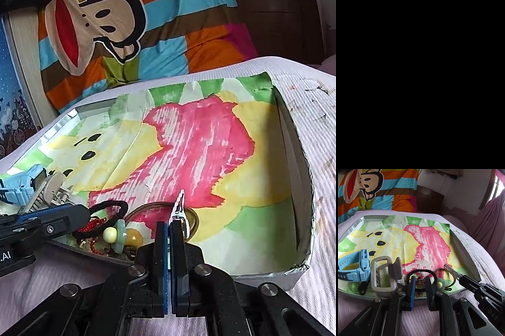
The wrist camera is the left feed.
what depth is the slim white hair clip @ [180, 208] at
162 millimetres, roughly.
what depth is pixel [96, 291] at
69 millimetres, roughly.
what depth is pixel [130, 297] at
67 millimetres, roughly.
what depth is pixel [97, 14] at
1090 millimetres, roughly.
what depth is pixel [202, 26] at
1062 millimetres, roughly.
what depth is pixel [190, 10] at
1037 millimetres, roughly.
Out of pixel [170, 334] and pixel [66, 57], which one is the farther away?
Pixel [66, 57] lies farther out.
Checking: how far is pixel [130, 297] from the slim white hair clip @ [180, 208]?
Straight line: 99 millimetres.
